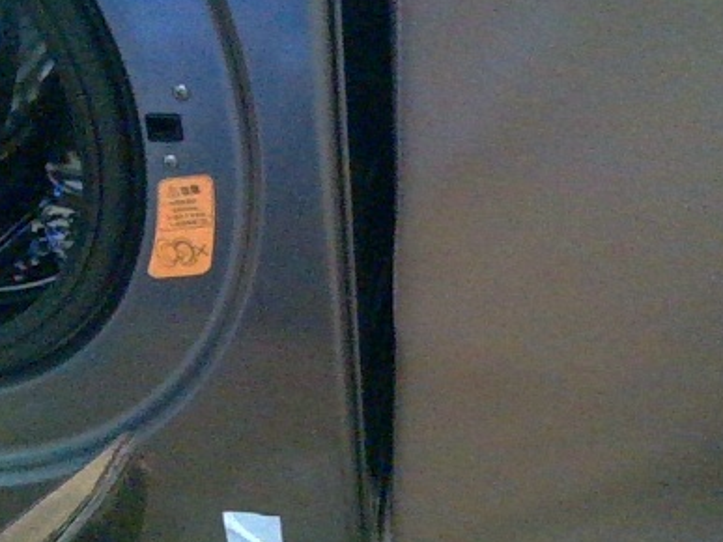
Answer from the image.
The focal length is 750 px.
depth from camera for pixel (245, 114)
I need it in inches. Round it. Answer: 15 inches
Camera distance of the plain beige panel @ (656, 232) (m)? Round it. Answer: 0.40 metres
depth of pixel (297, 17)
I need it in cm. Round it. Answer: 34 centimetres
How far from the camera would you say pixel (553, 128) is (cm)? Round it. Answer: 38 centimetres
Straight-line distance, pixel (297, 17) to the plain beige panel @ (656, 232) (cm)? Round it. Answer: 22 centimetres
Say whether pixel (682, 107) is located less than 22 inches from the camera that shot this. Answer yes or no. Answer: yes
